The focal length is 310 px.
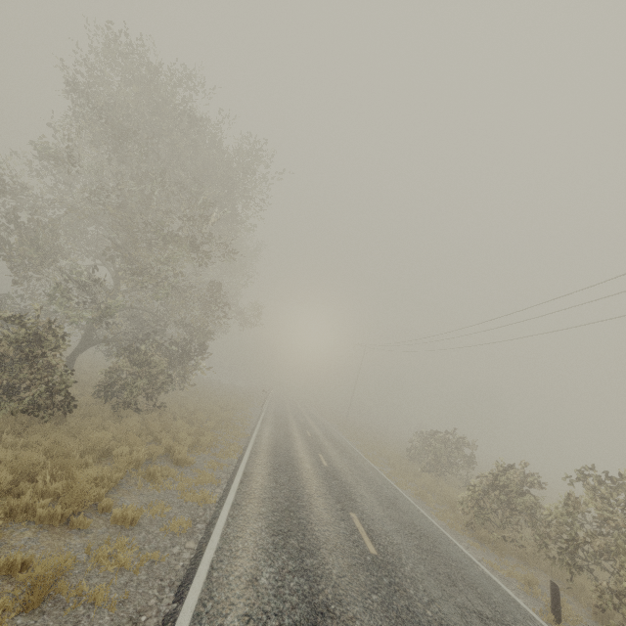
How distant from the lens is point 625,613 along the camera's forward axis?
283 inches

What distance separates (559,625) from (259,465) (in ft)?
29.8

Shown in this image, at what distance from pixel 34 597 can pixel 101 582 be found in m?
0.91

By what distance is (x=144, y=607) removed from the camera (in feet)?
14.4

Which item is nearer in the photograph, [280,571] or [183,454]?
[280,571]

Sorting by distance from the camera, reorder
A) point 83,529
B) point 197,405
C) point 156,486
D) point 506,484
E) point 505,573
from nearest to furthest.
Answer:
point 83,529 < point 156,486 < point 505,573 < point 506,484 < point 197,405

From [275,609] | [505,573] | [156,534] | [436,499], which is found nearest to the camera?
[275,609]

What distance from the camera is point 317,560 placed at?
6.36m

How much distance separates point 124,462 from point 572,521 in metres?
12.7

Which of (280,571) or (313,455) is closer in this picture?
(280,571)

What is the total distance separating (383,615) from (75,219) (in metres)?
22.8

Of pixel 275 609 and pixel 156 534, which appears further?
pixel 156 534

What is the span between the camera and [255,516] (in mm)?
7621

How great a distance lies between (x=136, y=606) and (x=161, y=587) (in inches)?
19.1

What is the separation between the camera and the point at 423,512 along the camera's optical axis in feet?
40.1

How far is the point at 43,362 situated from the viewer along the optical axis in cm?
1002

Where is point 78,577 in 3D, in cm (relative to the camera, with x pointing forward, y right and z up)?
(458, -343, -387)

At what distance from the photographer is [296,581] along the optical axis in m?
5.55

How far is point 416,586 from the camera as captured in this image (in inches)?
255

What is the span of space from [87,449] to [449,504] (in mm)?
14678

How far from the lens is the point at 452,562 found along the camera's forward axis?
8234 millimetres

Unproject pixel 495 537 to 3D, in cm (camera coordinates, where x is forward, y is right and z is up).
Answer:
(1081, 630, -775)
